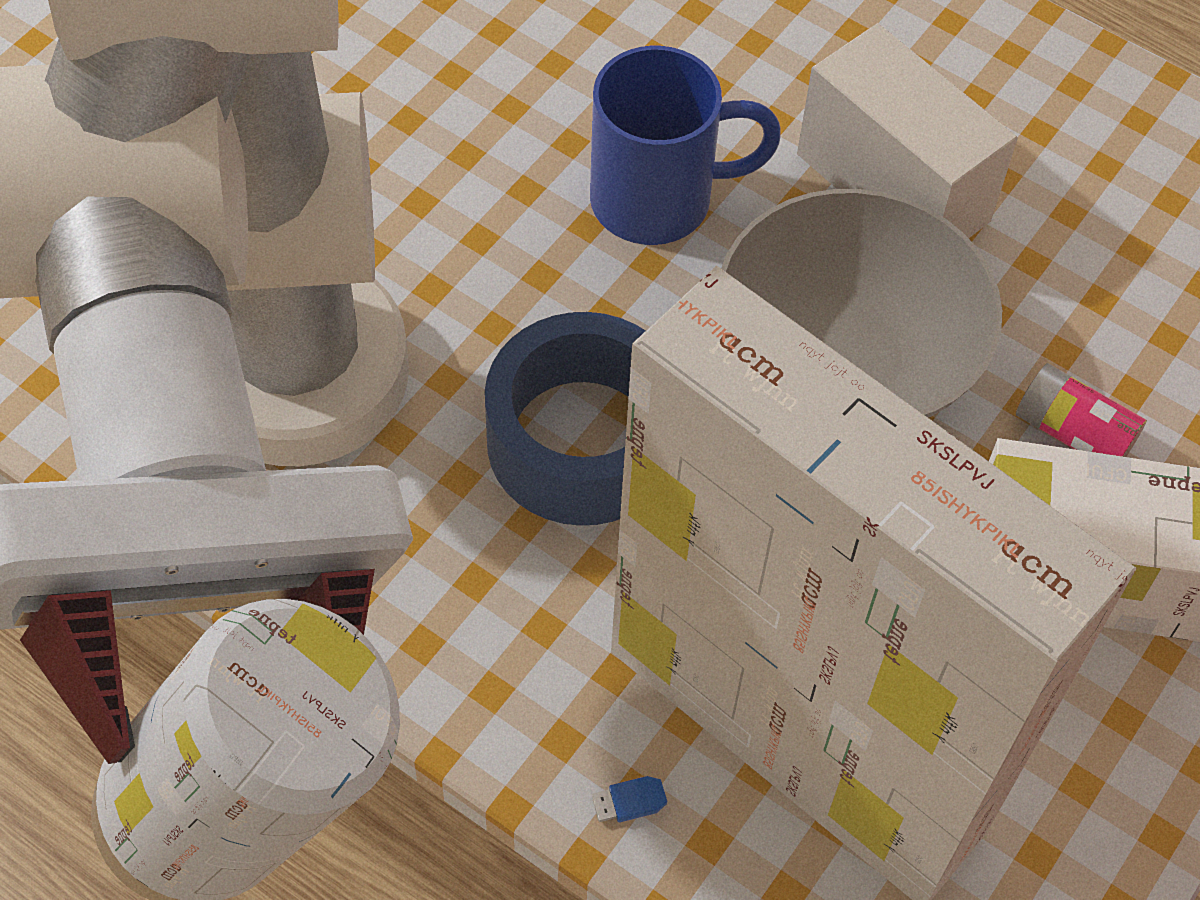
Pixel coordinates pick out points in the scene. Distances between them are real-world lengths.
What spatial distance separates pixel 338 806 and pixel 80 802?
1170 mm

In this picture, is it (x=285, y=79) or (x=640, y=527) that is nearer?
(x=285, y=79)

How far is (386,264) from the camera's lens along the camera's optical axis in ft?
3.671

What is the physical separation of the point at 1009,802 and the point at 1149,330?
302 millimetres

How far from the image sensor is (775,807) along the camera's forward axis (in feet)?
3.146

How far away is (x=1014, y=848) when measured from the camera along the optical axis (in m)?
0.951

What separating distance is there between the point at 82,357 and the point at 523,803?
1.137 feet

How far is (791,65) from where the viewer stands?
3.946 ft

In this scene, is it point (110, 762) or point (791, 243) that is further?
point (791, 243)

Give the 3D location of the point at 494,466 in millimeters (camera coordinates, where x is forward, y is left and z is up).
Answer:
(1042, 56, -9)

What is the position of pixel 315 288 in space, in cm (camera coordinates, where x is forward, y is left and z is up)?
(96.3, 14.0, 7.9)

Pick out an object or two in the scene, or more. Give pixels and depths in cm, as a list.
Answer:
- block (903,131): 107.8 cm
- plug (630,799): 95.2 cm

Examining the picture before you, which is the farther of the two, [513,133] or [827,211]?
[513,133]

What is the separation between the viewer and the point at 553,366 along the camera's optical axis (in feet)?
3.481

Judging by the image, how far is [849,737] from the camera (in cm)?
86.0

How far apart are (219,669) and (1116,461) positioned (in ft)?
1.698

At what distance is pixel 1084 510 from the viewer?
3.169 feet

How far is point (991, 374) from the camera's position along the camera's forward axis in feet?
3.579
